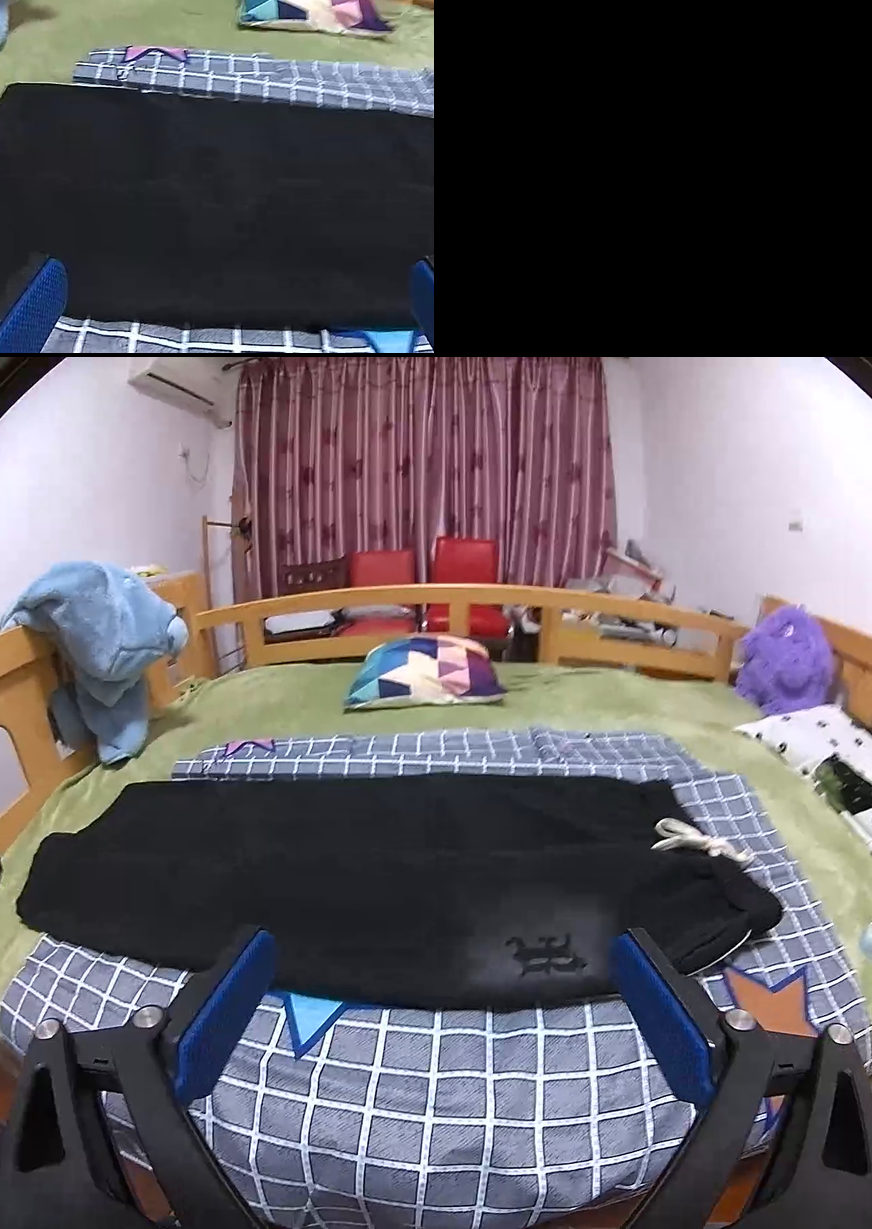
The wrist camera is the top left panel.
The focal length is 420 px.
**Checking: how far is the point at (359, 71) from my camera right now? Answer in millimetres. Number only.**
743

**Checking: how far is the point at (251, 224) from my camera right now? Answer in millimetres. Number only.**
408

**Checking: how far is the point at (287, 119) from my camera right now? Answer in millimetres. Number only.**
579

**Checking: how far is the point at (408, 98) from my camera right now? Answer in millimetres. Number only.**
676

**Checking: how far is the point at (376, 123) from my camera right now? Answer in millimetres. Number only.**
589

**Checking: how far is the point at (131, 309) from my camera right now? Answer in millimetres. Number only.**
338

